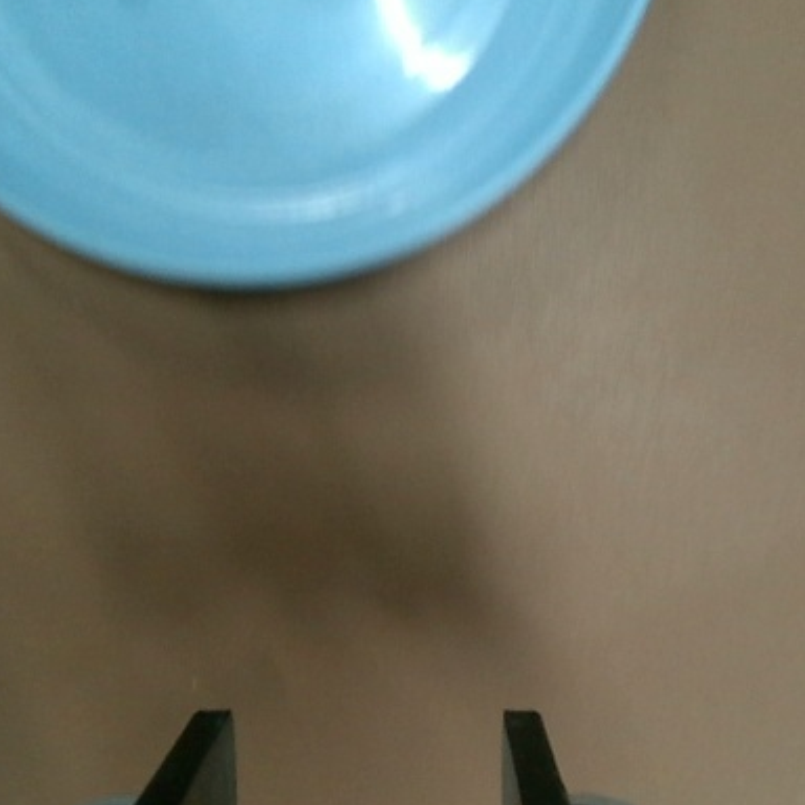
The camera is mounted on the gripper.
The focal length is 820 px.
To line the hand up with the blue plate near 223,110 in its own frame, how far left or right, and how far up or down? left 39 mm and up 143 mm
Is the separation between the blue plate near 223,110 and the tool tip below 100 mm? no
